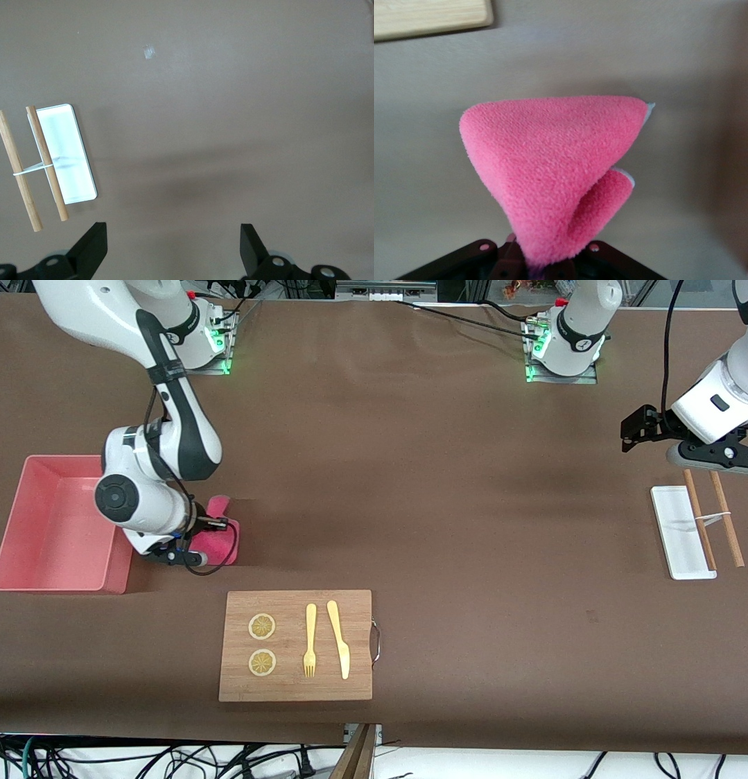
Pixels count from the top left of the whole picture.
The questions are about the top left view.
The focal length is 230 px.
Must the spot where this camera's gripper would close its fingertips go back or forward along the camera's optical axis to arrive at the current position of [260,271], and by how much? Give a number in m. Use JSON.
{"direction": "back", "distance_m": 0.066}

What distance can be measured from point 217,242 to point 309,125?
37.6 cm

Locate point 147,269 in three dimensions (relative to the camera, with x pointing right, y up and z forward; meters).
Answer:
(-0.112, -0.345, 0.610)

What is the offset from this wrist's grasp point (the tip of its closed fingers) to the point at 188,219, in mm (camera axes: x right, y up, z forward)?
(9, -136, 420)

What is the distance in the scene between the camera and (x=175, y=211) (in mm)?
581

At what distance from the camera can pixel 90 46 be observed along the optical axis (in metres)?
0.513

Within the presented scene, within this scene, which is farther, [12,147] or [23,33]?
[23,33]

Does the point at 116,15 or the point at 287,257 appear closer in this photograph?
the point at 116,15

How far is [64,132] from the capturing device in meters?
0.544

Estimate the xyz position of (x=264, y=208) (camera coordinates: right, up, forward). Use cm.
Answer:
(19.4, -17.0, 57.9)

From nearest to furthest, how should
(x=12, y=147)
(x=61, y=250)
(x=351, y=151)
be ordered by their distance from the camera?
1. (x=12, y=147)
2. (x=351, y=151)
3. (x=61, y=250)

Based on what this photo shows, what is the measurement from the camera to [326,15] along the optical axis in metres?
0.500

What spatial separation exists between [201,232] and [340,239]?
1.209 ft

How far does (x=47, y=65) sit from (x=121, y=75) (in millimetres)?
175

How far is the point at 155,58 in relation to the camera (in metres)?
0.517

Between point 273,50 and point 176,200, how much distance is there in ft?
1.403

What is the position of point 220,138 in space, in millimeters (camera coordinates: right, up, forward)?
(77, 10, 549)

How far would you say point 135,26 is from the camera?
19.90 inches

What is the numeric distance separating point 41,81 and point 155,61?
0.274m

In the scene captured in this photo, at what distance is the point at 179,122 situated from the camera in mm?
542

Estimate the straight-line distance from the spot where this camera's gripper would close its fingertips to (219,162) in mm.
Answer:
404

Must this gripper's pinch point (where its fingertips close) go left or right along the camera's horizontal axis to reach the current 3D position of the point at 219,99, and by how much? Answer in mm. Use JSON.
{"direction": "right", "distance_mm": 84}

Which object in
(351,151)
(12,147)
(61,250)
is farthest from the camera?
(61,250)

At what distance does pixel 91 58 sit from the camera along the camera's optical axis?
1.698ft

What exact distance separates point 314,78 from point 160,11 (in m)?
0.383

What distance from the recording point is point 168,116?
21.24 inches

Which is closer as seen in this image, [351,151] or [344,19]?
[344,19]
